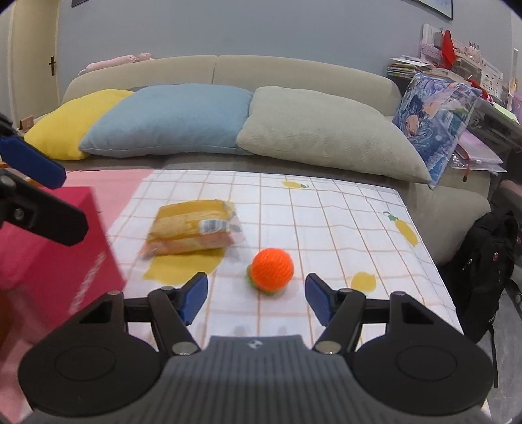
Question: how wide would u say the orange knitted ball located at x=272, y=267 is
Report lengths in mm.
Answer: Maybe 42 millimeters.

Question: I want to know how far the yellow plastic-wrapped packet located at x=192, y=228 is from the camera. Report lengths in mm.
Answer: About 262 millimeters.

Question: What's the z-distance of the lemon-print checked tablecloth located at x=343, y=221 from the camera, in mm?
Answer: 357 millimeters.

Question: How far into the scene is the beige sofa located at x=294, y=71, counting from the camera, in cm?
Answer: Close to 101.1 centimeters.

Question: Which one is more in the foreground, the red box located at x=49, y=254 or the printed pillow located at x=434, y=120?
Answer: The red box is nearer the lens.

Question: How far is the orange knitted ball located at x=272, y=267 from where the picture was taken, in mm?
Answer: Maybe 226 millimeters.

